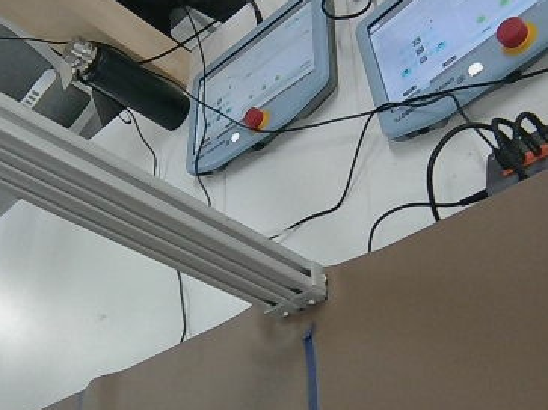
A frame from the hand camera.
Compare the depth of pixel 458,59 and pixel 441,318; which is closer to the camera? pixel 441,318
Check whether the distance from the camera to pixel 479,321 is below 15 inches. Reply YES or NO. NO
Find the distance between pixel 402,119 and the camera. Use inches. 30.5 inches
